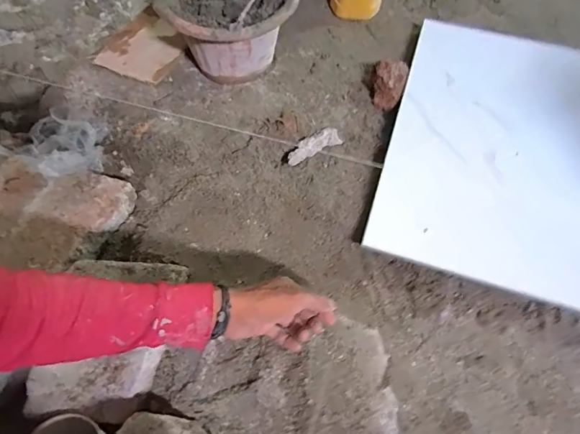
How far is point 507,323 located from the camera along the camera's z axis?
551mm

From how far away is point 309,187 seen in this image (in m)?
0.66

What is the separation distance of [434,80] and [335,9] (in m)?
0.34

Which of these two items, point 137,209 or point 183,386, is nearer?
point 183,386

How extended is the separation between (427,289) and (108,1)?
0.91 metres

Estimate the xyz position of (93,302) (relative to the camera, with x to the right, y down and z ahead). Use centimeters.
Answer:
(-17.9, 7.8, 36.5)

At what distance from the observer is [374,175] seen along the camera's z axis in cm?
65.3

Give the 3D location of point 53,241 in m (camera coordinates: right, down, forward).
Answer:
(-0.343, 0.035, 0.583)

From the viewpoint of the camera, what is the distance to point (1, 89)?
0.79 meters

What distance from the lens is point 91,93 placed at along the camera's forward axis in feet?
2.43

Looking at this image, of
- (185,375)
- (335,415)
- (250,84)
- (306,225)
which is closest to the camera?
(335,415)

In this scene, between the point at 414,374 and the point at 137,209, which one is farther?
the point at 137,209

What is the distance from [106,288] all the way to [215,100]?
51.1cm

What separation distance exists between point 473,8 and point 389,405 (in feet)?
3.10

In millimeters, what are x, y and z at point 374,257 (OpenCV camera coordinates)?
(125, 60, 596)

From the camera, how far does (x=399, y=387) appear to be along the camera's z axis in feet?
1.63

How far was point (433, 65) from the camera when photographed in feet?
2.52

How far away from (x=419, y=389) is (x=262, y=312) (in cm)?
22.9

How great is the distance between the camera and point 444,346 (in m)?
0.53

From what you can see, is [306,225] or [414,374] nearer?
[414,374]

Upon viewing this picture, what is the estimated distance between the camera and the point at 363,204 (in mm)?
627

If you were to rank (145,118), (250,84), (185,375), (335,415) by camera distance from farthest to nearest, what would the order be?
(250,84)
(145,118)
(185,375)
(335,415)

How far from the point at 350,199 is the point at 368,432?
327 mm
